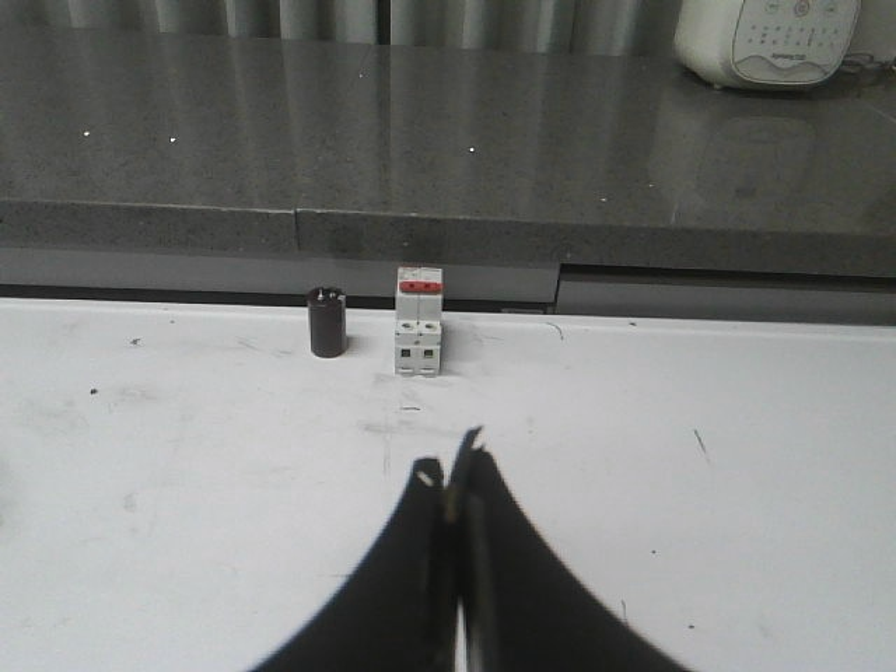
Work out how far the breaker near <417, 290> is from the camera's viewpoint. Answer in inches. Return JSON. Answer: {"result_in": 20.3}
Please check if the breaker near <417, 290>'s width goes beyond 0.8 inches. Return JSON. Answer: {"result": true}
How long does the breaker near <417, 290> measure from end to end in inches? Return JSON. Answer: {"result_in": 3.3}
